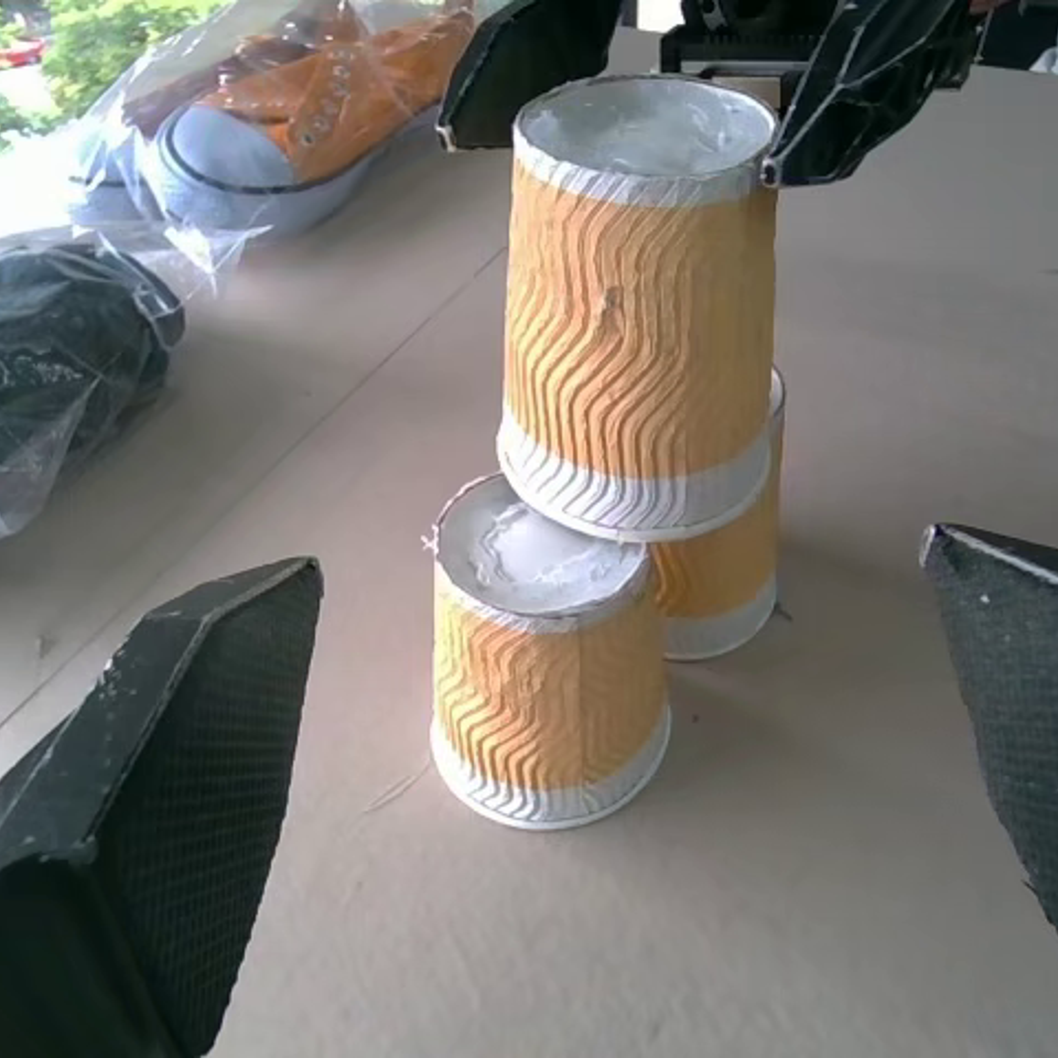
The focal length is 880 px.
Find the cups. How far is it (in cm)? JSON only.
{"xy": [638, 331], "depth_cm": 18.3}
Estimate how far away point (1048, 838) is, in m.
0.078
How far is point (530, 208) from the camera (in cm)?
18.3
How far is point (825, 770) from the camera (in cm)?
25.4
